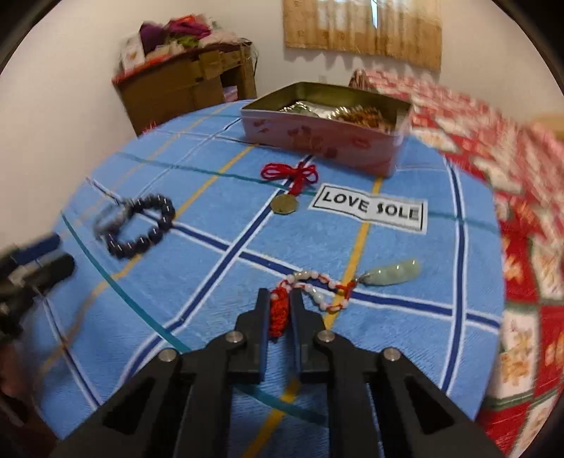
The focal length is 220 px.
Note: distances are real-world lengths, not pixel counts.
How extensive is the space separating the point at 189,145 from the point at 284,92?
0.17m

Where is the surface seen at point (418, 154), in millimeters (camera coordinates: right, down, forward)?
(169, -102, 200)

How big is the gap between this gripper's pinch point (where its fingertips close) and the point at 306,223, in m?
0.06

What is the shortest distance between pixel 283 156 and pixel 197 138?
0.508 feet

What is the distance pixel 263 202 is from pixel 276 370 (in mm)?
133

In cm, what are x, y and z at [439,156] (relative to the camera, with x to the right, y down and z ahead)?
(20.0, -10.3, 19.2)

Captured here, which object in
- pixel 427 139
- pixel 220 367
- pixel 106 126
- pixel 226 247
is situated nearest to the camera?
pixel 220 367

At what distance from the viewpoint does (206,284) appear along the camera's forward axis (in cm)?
13.7

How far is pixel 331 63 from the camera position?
1.48 m

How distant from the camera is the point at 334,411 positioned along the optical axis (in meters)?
0.04

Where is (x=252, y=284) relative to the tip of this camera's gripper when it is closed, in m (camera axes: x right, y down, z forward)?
(-0.015, -0.008, 0.005)

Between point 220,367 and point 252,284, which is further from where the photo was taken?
point 252,284

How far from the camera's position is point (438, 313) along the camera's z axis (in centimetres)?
9.5

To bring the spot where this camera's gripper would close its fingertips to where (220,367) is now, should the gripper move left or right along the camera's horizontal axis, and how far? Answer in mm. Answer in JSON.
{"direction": "left", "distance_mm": 19}

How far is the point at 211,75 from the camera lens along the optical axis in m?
0.92

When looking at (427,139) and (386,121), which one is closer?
(386,121)

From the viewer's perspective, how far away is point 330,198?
0.18m

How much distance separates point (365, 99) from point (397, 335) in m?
0.32

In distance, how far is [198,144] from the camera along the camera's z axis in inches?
10.98

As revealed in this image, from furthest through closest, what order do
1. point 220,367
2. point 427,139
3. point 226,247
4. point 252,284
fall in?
1. point 427,139
2. point 226,247
3. point 252,284
4. point 220,367

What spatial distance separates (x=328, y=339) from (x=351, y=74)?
228.1cm

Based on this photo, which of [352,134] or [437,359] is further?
[352,134]

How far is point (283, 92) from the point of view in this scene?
0.28 metres

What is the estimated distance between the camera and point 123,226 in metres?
0.19

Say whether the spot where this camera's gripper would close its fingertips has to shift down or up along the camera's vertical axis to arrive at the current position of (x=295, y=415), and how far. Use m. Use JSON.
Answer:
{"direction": "down", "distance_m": 0.044}

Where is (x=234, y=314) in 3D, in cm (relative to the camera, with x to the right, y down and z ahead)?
(-2.4, 4.4, 12.1)

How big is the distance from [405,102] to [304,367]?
12.85 inches
